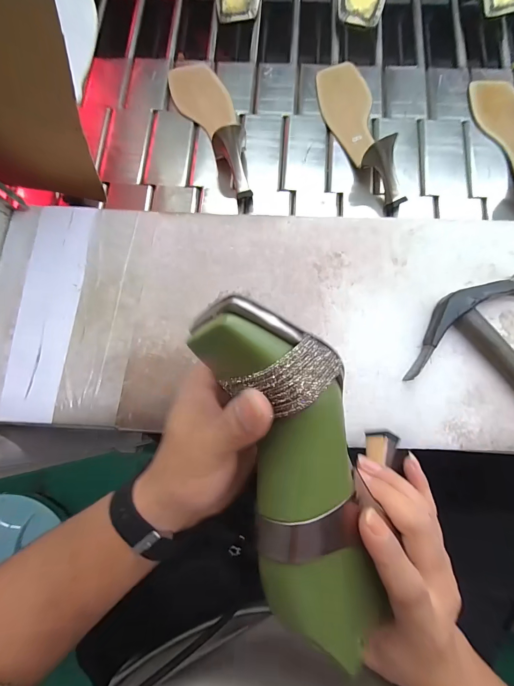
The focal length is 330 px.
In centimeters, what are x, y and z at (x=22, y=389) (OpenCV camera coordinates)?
(-24.0, 4.7, 33.6)

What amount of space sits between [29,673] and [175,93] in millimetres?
660

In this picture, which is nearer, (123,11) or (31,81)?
(31,81)

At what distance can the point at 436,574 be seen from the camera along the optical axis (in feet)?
0.691

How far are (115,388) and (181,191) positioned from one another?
28.3cm

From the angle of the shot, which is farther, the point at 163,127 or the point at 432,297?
the point at 163,127

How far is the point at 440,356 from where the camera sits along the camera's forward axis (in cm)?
33.7

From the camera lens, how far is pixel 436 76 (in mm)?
489

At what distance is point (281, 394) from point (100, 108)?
0.537m

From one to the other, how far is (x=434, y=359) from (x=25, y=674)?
42.7cm

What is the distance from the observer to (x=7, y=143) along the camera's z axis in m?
0.331

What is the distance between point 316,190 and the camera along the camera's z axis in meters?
0.448

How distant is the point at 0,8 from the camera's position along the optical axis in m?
0.245

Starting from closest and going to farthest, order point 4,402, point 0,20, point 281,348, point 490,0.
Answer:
1. point 281,348
2. point 0,20
3. point 4,402
4. point 490,0

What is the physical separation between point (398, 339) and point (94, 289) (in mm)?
333

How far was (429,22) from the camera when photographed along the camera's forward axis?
2.446 feet

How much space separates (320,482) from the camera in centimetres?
19.1

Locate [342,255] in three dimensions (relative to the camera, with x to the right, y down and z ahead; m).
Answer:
(0.095, -0.097, 0.365)

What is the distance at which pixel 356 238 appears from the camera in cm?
36.9

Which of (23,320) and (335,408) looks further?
(23,320)

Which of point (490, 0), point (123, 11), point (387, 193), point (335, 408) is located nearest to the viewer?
point (335, 408)

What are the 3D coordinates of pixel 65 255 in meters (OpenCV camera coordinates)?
(-0.215, -0.098, 0.369)

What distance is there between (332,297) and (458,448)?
0.633ft
